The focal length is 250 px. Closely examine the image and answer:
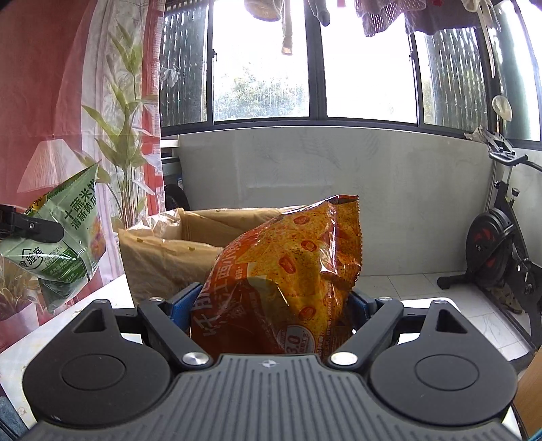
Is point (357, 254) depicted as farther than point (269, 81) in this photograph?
No

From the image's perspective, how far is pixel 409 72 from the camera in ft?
4.408

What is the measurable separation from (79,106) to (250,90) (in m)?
1.260

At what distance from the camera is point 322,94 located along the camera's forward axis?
4.884 ft

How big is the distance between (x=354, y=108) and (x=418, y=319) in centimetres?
170.6

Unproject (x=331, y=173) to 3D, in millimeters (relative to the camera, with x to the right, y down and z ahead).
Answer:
(374, -310, 1488)

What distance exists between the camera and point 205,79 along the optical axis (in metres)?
1.542

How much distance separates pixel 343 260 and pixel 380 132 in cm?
153.3

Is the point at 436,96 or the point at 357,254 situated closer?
the point at 357,254

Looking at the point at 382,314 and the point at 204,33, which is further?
the point at 204,33

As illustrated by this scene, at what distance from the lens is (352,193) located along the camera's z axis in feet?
4.936

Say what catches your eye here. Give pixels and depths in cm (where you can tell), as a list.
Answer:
- tall plant (125,153): 71.4 cm
- exercise bike (501,250)
- open brown cardboard box (176,247): 29.7 cm
- orange snack bag (288,278): 9.9 cm

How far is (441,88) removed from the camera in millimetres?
1361

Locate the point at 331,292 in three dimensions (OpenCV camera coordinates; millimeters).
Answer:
(26, 29, 102)

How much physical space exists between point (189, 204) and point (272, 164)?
60.7 centimetres

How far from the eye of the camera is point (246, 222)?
481 millimetres

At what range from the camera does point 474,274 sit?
49.10 inches

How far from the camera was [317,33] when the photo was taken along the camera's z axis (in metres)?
1.356
